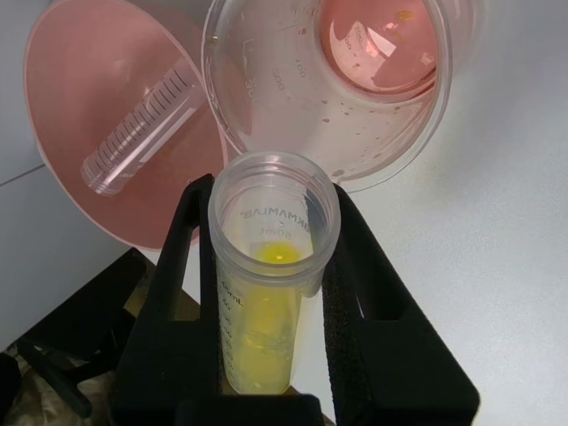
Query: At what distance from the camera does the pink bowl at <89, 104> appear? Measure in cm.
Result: 27.3 centimetres
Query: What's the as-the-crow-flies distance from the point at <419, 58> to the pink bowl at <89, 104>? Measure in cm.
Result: 20.8 centimetres
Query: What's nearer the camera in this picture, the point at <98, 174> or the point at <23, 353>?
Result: the point at <98, 174>
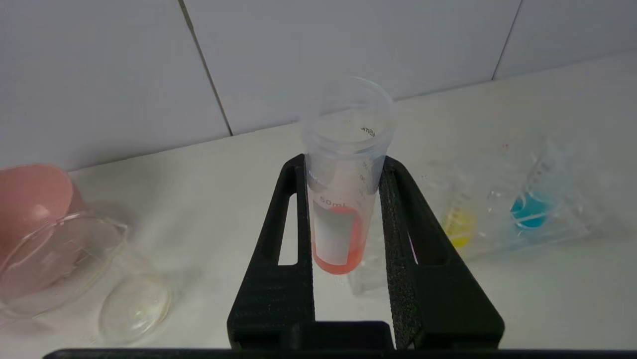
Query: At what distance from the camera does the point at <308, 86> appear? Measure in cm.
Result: 42.5 centimetres
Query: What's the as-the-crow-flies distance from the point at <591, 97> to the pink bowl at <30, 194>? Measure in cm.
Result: 72.1 centimetres
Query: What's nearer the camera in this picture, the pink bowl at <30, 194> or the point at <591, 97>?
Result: the pink bowl at <30, 194>
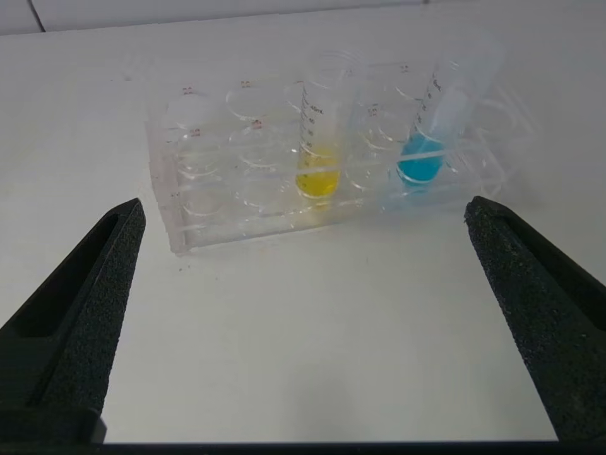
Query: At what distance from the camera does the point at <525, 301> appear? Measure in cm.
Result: 9.4 centimetres
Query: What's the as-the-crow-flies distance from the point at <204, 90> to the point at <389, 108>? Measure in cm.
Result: 16.5 centimetres
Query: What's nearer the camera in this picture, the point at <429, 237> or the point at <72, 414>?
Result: the point at <72, 414>
